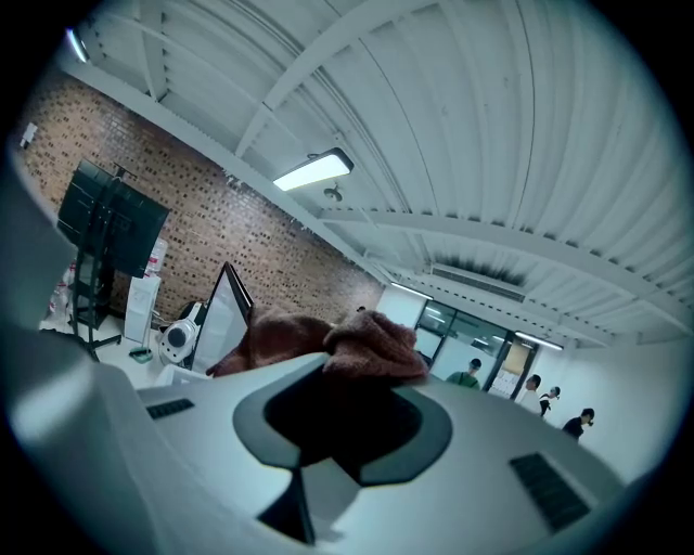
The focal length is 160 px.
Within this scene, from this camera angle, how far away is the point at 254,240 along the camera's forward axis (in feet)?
7.27

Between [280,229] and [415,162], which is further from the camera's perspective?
[280,229]

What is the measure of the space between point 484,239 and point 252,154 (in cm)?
290.5

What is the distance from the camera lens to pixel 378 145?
1061 mm

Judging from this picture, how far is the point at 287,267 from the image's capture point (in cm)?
273.3

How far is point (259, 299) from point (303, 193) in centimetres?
190.3

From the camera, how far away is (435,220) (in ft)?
4.98

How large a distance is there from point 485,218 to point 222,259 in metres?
3.08

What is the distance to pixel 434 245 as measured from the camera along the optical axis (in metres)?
2.16

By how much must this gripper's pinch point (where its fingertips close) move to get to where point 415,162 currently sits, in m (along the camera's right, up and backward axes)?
(0.562, 0.921, -0.942)

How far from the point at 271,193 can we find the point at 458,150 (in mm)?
2306

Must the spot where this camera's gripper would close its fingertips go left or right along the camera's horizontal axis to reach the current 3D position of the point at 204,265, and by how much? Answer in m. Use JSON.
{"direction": "left", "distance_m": 1.869}

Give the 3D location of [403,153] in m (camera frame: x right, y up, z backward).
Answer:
(0.456, 0.919, -1.026)

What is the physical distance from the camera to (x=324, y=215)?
2.76 meters

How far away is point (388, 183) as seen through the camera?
145.4 cm

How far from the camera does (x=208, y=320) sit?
1.145ft

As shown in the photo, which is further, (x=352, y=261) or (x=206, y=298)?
(x=352, y=261)

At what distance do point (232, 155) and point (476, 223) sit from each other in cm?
293.6

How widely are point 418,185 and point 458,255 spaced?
1328mm

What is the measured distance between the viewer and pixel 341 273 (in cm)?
367.0

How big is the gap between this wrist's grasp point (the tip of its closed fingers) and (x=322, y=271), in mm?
3207

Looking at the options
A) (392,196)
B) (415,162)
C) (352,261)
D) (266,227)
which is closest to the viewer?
(415,162)

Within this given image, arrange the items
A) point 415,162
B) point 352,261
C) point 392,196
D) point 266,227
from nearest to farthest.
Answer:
point 415,162 → point 392,196 → point 266,227 → point 352,261

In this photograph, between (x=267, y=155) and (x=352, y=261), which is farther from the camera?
(x=352, y=261)

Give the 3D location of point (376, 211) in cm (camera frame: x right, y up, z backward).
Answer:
(43.7, 82.9, -204.1)

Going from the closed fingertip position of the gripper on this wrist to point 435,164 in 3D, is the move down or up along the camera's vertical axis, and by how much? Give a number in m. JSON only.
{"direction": "up", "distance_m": 0.869}

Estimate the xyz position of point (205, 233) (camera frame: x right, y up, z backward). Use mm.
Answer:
(-1798, 543, -1732)
